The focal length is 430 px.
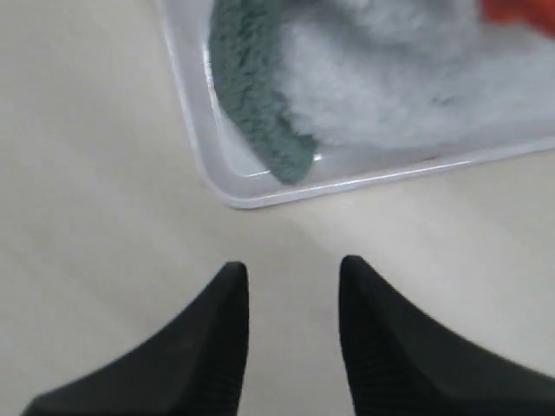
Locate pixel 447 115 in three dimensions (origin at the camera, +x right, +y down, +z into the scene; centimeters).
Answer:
(10.4, -4.6, 26.2)

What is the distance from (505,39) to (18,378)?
1.192 ft

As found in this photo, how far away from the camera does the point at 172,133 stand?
0.268m

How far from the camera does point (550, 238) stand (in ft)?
0.844

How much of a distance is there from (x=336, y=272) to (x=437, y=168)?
0.289 ft

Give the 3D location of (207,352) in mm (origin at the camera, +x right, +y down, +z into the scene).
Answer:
(-11, 26, 70)

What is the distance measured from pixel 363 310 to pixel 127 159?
0.215m

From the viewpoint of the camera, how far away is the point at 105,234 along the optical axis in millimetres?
267

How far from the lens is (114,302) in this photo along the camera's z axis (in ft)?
0.870

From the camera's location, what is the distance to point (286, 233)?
0.264 m

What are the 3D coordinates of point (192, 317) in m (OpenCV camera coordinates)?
(-0.016, 0.025, 0.084)

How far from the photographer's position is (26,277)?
0.268 meters

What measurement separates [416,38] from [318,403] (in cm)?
22.4

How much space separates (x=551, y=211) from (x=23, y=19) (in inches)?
13.68

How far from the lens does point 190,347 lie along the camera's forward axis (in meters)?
0.072

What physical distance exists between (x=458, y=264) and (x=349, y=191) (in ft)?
0.255

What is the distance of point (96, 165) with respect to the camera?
269 mm

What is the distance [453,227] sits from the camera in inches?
10.23
